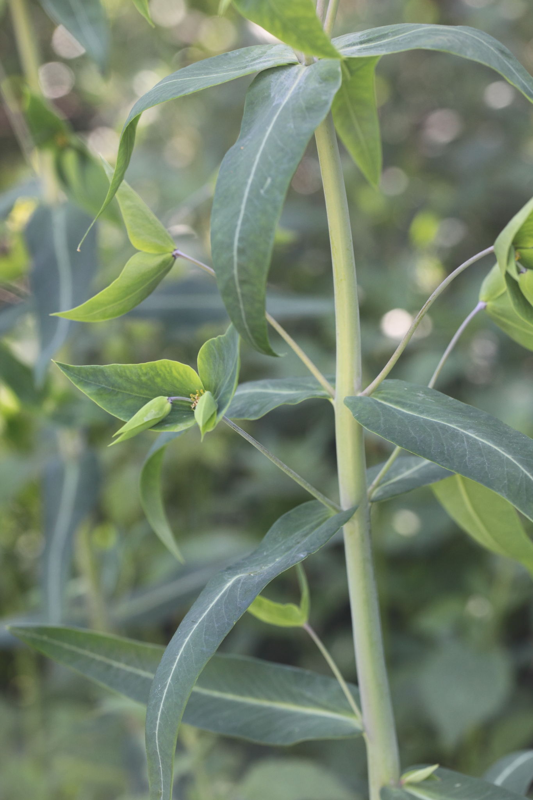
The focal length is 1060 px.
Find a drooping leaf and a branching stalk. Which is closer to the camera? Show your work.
Drooping leaf: at (214, 690), depth ≈ 31.2 cm
Branching stalk: at (421, 317), depth ≈ 26.2 cm
Compare the depths: 26.2 < 31.2
Closer: branching stalk
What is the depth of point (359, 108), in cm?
28.7
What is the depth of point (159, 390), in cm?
26.2
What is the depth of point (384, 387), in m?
0.277
